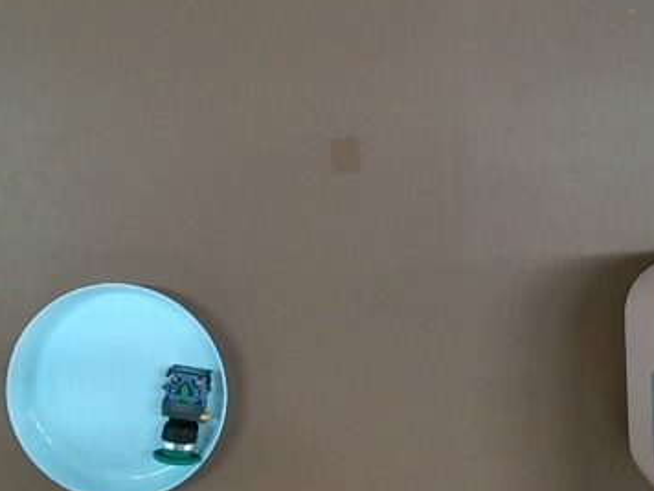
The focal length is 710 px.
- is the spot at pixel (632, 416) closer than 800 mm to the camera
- Yes.
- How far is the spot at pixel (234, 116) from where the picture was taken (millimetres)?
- Around 600 mm.
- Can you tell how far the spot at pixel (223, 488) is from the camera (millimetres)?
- Around 610 mm.
